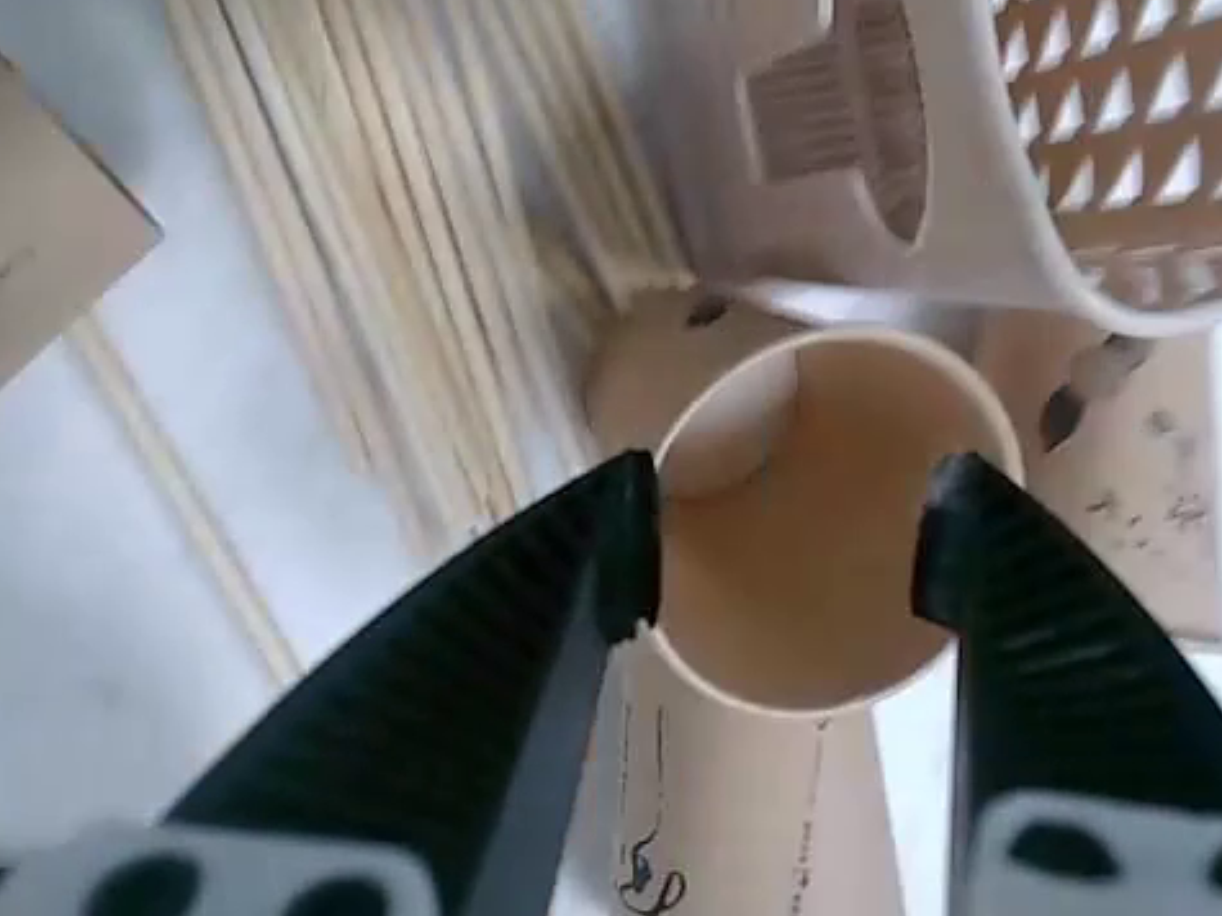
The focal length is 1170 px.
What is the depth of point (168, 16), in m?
0.250
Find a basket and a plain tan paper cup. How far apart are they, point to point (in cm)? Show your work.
Basket: pixel (1061, 21), depth ≈ 25.4 cm
Plain tan paper cup: pixel (757, 852), depth ≈ 23.3 cm
Offset in the image plane ≈ 18.3 cm
Depth offset = 25.4 - 23.3 = 2.1 cm
Total distance = √(offset in the image plane² + depth offset²) = √(18.3² + 2.1²) = 18.4 cm
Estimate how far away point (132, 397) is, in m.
0.250
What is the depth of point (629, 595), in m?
0.126
